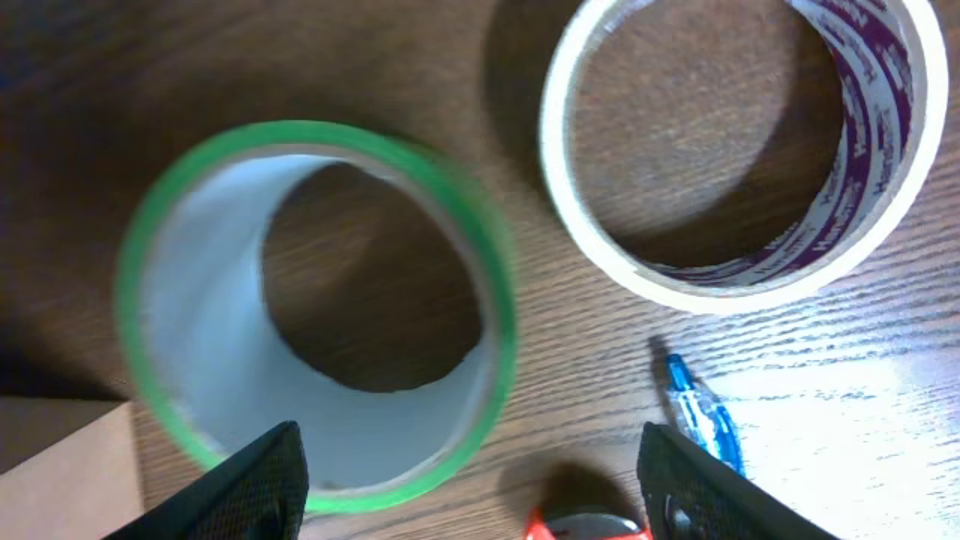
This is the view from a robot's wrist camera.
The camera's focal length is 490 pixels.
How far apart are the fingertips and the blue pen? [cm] 8.6 cm.
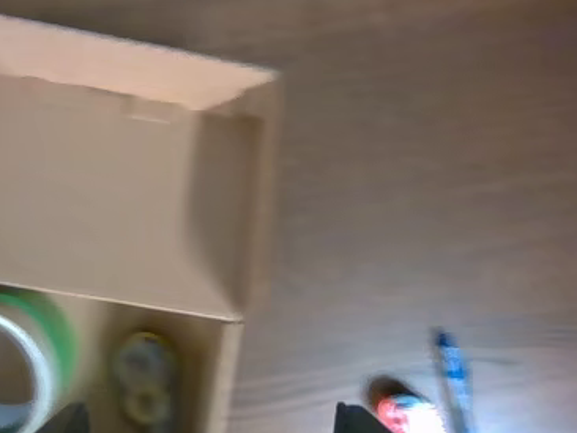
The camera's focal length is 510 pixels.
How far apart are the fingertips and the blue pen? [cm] 33.8 cm.
